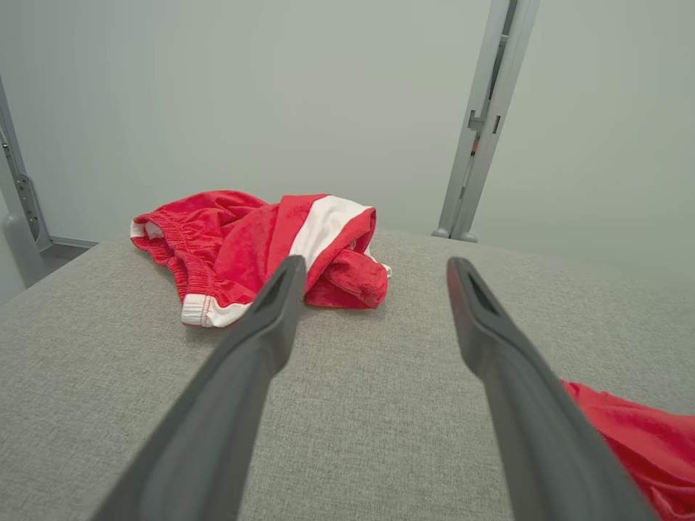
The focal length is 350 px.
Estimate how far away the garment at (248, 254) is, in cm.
32.1
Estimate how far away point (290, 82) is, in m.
0.700
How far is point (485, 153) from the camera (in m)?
0.740
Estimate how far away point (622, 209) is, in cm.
76.7
